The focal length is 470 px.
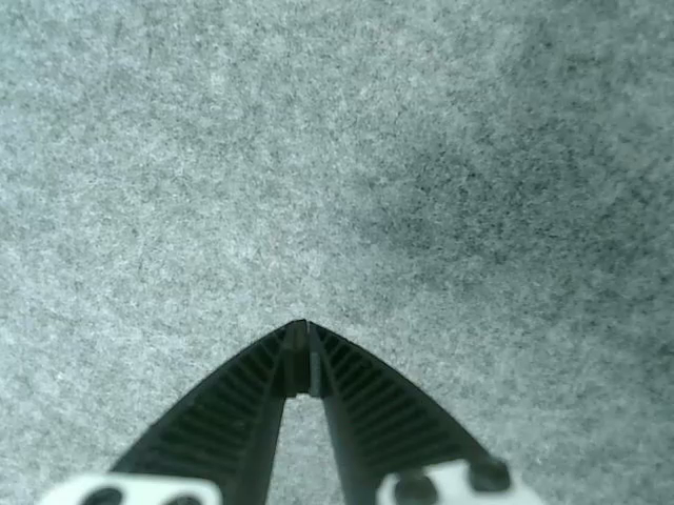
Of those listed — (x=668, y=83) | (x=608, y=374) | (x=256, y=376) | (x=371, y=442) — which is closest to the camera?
(x=371, y=442)

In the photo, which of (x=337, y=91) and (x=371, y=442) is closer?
(x=371, y=442)

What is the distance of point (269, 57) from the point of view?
0.152m

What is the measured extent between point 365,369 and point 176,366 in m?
0.098

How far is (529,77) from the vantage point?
150 millimetres

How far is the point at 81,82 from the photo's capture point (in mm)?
156

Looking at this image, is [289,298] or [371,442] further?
[289,298]

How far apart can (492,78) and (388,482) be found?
0.126 meters

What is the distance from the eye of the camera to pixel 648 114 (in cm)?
15.2

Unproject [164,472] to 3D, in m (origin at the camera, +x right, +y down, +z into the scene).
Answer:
(-0.028, 0.036, 0.079)

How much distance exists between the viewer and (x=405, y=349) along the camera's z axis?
174mm

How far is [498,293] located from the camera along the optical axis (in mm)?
167

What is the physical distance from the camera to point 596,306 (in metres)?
0.168

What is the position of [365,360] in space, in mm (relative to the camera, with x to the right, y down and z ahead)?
(7, 25, 112)

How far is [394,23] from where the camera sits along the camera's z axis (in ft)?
0.486

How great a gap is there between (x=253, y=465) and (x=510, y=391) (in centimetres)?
12.0

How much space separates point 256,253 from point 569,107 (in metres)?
0.113

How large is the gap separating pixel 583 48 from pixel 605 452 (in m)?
0.145

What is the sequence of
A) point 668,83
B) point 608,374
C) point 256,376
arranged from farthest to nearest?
point 608,374
point 668,83
point 256,376

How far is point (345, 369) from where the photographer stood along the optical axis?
10.9cm

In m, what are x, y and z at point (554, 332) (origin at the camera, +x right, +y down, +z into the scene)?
(0.078, 0.028, 0.170)

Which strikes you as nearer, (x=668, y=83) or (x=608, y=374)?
(x=668, y=83)

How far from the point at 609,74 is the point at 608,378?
0.105 m
